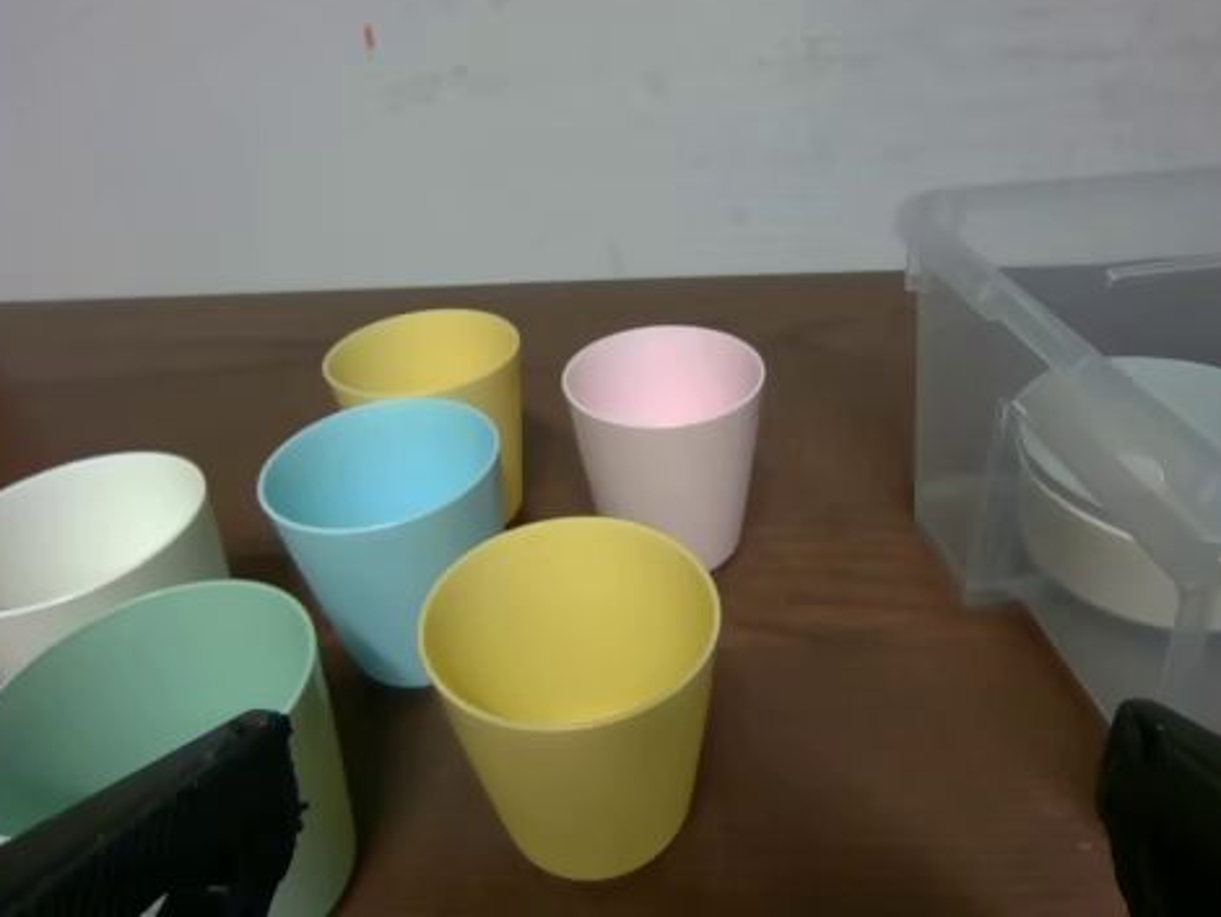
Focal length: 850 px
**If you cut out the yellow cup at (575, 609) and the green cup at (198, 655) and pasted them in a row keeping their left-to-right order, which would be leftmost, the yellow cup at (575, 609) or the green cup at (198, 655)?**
the green cup

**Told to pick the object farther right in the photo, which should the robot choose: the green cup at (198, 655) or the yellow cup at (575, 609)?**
the yellow cup

